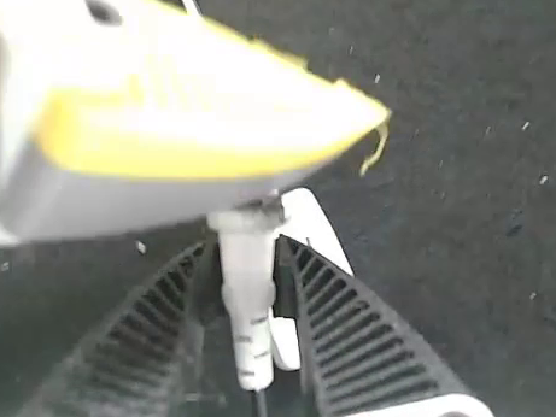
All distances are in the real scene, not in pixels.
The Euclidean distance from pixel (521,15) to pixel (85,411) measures 8.7 inches.
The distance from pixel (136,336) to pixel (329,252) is 3.2 inches.
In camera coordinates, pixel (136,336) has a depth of 3.8 inches.
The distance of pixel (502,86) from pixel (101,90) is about 7.7 inches.
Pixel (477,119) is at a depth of 8.2 inches.
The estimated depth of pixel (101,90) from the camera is 2.1 inches.
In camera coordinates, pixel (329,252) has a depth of 6.6 inches.
